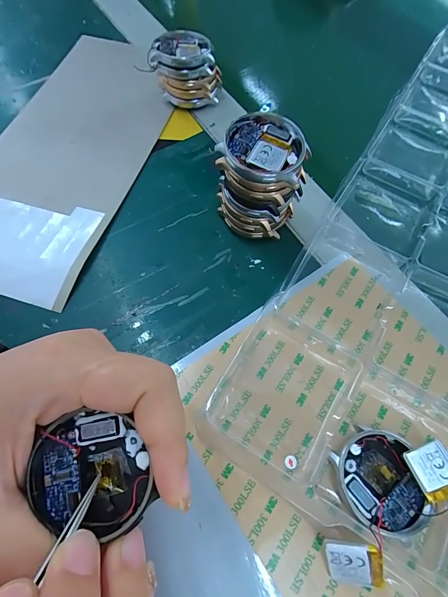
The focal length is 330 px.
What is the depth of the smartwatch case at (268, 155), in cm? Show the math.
Edge pixels: (215, 150), (311, 151)
Physical span ≈ 5.3 cm
Apparent span = sqrt((311 - 215)^2 + (151 - 150)^2) = 96 px
Depth = focal length * physical span / apparent span = 330 * 5.3 / 96 = 18.2 cm
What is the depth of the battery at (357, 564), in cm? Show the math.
Edge pixels: (326, 561), (383, 567)
Physical span ≈ 2.5 cm
Apparent span = sqrt((383 - 326)^2 + (567 - 561)^2) = 57 px
Depth = focal length * physical span / apparent span = 330 * 2.5 / 57 = 14.5 cm
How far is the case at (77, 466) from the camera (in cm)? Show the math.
Edge pixels: (100, 411), (100, 543)
Physical span ≈ 4.7 cm
Apparent span = 543 - 411 = 132 px
Depth = focal length * physical span / apparent span = 330 * 4.7 / 132 = 11.8 cm
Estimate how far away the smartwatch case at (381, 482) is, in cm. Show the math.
Edge pixels: (358, 427), (423, 525)
Physical span ≈ 5.7 cm
Apparent span = sqrt((423 - 358)^2 + (525 - 427)^2) = 118 px
Depth = focal length * physical span / apparent span = 330 * 5.7 / 118 = 15.9 cm
